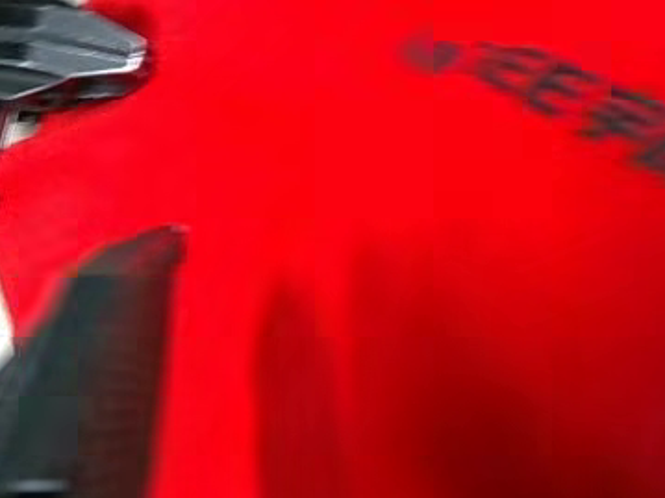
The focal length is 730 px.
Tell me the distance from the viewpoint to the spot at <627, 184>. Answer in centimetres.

about 10.5 centimetres

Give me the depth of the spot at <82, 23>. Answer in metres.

about 0.194 metres

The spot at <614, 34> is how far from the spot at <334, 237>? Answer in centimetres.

about 5.8 centimetres

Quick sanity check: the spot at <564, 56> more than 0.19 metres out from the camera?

nope

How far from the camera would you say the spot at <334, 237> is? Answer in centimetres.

about 13.4 centimetres

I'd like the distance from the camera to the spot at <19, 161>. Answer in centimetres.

about 21.1 centimetres

